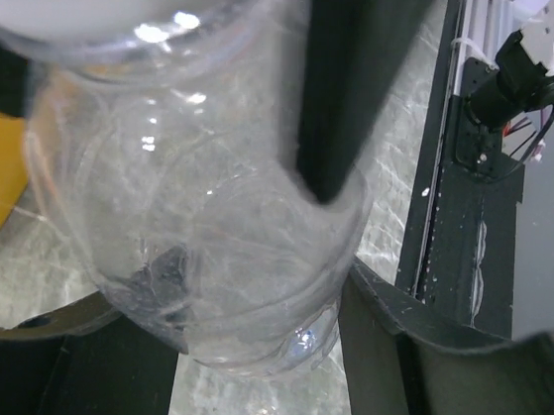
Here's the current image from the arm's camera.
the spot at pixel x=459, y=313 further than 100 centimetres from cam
no
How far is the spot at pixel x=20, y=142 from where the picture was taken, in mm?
It's roughly 315 millimetres from the lens.
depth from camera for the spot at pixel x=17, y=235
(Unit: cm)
The depth is 35.3 centimetres.
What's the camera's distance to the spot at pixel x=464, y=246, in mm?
The depth is 470 millimetres.
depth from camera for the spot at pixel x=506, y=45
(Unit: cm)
Around 45.1 centimetres.
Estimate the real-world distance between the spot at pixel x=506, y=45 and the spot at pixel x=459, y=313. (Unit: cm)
Around 31.9 centimetres, point to point.
